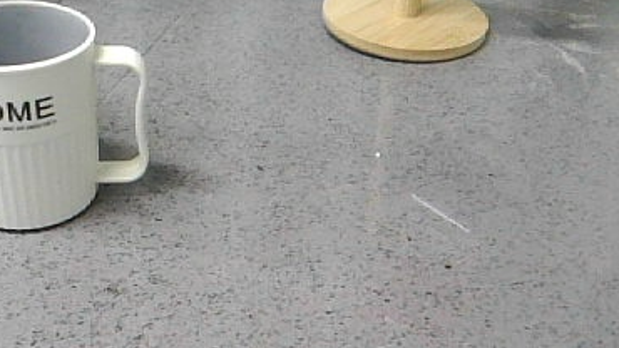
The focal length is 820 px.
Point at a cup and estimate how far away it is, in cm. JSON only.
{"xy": [5, 69], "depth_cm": 37.4}
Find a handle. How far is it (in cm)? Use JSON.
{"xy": [109, 56], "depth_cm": 41.4}
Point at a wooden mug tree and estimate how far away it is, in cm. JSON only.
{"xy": [399, 19], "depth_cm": 63.3}
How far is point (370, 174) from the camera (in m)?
0.482
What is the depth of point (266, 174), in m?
0.480
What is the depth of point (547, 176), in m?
0.485
